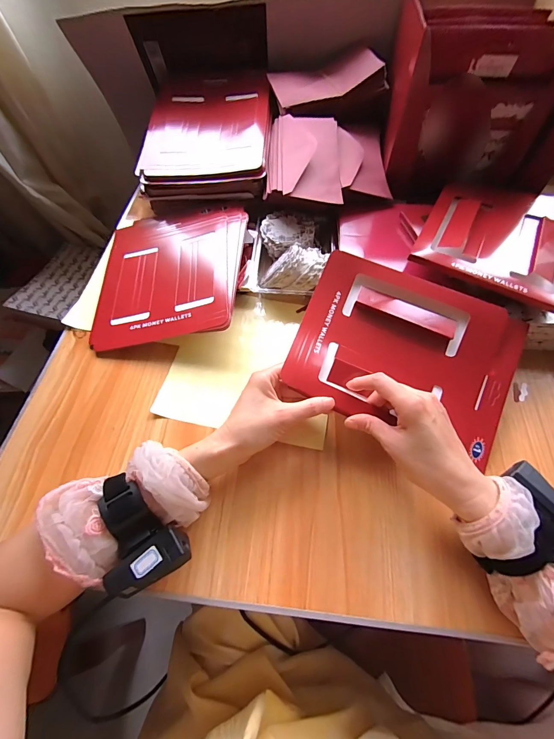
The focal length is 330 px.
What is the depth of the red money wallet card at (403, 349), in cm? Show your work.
Endpoints: (304, 314), (507, 397)
Actual span ≈ 26.2 cm
Apparent span = sqrt((507 - 304)^2 + (397 - 314)^2) = 219 px
Distance from the camera = focal length * actual span / apparent span = 330 * 26.2 / 219 = 39.5 cm
